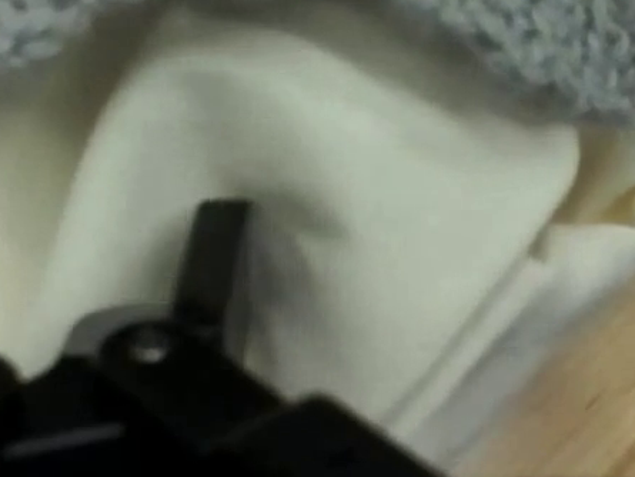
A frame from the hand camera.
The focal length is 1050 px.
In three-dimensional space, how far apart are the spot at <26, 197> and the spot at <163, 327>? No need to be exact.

6 centimetres.

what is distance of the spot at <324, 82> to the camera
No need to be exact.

15 centimetres.

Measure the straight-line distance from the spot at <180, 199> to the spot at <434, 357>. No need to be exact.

4 centimetres.

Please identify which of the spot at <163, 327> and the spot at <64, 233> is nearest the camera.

The spot at <163, 327>.

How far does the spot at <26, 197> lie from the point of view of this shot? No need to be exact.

16 centimetres.

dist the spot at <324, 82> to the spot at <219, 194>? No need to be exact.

2 centimetres.

